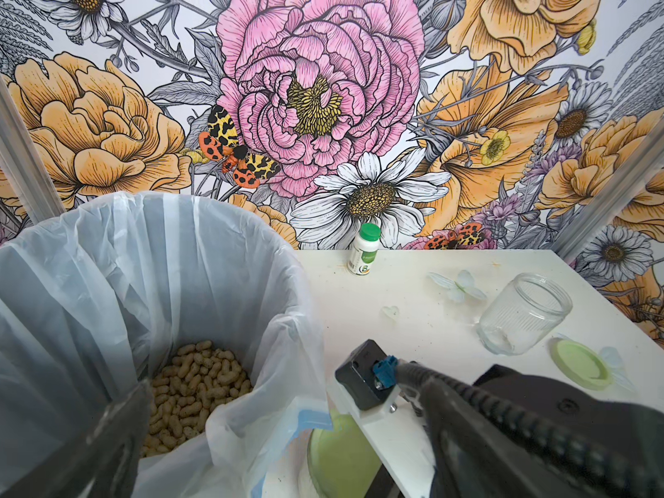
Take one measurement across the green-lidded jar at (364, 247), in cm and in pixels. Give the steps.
Actual size ~ 10.8 cm
Endpoints: (354, 273), (375, 224)
Apparent size = sqrt((375 - 354)**2 + (273 - 224)**2) = 53 px
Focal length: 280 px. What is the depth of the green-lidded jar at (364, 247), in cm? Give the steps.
Distance = focal length * actual size / apparent size = 280 * 10.8 / 53 = 57.1 cm
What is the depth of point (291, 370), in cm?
17.0
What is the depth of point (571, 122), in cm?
53.7
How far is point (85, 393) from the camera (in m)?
0.27
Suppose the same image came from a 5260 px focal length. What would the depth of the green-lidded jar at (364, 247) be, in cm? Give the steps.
Distance = focal length * actual size / apparent size = 5260 * 10.8 / 53 = 1071.8 cm
